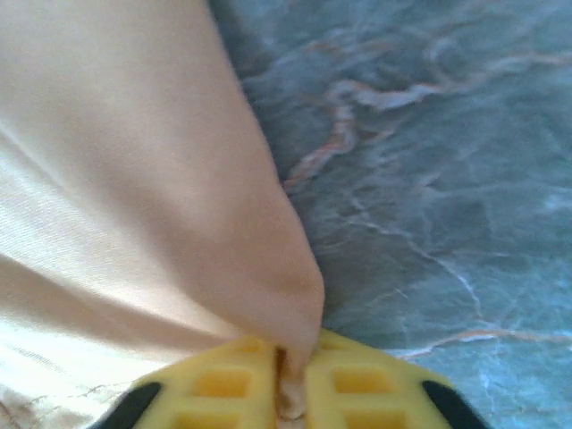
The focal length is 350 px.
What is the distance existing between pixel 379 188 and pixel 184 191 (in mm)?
34

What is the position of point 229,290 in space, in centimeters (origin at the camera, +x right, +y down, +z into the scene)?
(-1.2, 1.6, 7.1)

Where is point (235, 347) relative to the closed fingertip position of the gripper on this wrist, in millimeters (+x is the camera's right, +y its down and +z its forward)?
(-12, -5, -16)

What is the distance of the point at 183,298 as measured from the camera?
75 mm

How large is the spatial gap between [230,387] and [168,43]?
0.064 meters

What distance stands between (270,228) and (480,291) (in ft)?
0.156

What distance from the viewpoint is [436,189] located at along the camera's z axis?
0.195 feet

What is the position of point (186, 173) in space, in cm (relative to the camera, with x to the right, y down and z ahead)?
(-1.7, -0.6, 5.9)

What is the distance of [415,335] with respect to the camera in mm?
87

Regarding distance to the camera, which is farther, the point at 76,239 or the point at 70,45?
the point at 76,239

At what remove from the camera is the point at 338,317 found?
86 millimetres

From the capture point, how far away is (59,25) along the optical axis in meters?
0.048

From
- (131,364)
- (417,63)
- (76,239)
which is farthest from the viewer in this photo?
(131,364)

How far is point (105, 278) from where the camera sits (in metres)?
0.076

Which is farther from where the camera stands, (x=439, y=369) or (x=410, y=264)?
(x=439, y=369)

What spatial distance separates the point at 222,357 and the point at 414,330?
0.153 ft

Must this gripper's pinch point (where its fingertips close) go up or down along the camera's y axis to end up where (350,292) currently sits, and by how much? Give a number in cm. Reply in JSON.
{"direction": "up", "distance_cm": 1.7}

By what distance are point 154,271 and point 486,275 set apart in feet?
0.224

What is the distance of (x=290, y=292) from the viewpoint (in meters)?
0.073

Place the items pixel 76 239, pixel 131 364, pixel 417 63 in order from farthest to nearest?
pixel 131 364 → pixel 76 239 → pixel 417 63

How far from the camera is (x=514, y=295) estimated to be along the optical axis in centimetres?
7.4

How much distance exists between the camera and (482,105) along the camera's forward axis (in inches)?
1.95

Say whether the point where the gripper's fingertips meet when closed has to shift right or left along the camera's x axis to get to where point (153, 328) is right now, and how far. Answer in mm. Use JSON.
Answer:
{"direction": "left", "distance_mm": 34}

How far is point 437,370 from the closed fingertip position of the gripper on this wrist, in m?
0.042

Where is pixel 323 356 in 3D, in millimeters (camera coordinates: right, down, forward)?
(7, 30, 73)
